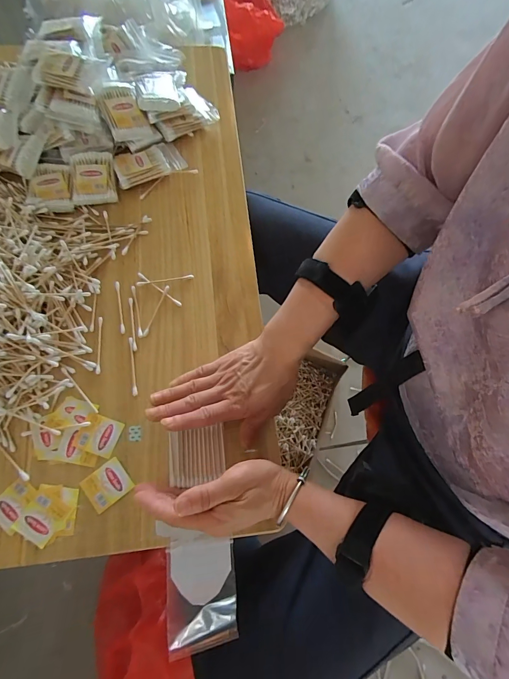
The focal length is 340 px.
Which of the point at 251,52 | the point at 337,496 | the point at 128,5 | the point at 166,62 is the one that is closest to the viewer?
the point at 337,496

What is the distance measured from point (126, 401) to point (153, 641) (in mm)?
463

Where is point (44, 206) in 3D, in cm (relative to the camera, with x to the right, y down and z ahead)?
(-27.3, -17.2, 44.6)

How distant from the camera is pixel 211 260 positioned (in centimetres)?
46.6

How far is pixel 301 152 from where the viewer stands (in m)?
1.166

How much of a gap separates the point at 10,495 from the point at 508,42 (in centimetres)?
55.1

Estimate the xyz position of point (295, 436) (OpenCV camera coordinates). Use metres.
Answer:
(0.102, 0.242, 0.844)

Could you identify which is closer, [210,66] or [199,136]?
[199,136]

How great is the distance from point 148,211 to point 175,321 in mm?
170

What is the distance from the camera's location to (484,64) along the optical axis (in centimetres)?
22.4

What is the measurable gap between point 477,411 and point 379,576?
14.8 centimetres

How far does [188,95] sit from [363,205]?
36.7 cm

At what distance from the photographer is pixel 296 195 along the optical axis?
3.771ft

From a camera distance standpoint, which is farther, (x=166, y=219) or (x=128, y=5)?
(x=128, y=5)

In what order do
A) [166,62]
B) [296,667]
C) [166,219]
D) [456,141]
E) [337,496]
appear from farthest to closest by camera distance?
[166,62]
[166,219]
[296,667]
[337,496]
[456,141]

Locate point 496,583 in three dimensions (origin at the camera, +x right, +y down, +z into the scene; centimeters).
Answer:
(16.5, 16.7, 23.0)

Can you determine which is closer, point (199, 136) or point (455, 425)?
point (455, 425)

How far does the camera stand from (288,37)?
130.1 centimetres

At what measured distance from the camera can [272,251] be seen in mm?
599

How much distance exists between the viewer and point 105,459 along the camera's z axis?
372 millimetres

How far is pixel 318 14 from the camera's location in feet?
4.388

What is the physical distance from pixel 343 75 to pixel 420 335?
1391 millimetres

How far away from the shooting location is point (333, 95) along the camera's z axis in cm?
124.1
